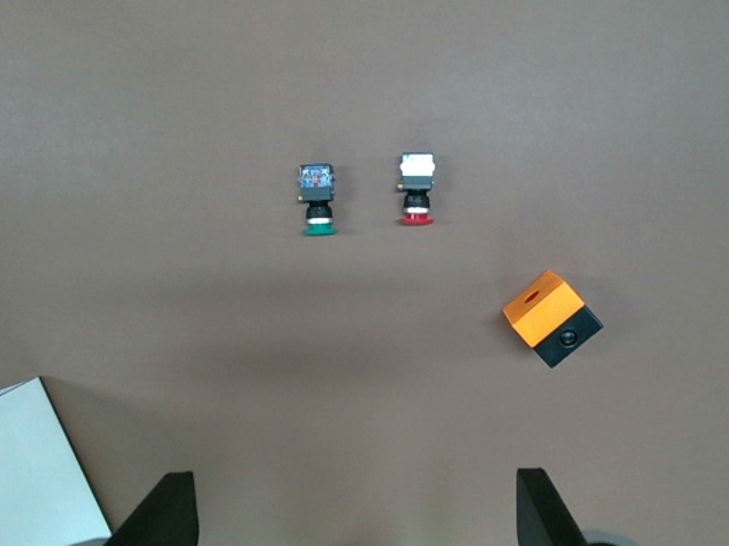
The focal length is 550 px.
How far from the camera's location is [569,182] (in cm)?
60.5

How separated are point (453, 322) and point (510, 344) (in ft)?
0.238

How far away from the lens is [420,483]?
0.689 m

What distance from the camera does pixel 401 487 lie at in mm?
692

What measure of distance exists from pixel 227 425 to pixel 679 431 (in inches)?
22.19

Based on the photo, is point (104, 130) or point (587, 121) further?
point (104, 130)

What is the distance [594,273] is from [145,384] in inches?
22.40

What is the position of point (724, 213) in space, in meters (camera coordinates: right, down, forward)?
(0.407, -0.068, 0.592)

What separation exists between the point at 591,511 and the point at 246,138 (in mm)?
626

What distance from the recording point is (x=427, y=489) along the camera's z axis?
0.689 m

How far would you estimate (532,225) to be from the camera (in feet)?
2.026

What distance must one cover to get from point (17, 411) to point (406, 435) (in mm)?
462

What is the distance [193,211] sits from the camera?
65.6 cm

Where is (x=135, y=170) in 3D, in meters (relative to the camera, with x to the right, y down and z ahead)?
(-0.268, -0.120, 0.654)

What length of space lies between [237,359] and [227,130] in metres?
0.276

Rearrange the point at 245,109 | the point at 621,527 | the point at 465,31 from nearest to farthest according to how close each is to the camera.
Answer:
the point at 465,31, the point at 245,109, the point at 621,527

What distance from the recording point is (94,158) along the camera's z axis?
0.657 metres

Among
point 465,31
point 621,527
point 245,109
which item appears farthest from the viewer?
point 621,527

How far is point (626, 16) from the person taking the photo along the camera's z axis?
56.8 centimetres

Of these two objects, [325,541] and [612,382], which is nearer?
[612,382]

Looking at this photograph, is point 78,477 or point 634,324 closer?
point 634,324

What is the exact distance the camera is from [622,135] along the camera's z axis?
1.935 ft

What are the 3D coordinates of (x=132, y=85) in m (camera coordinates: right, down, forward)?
(-0.264, -0.215, 0.637)
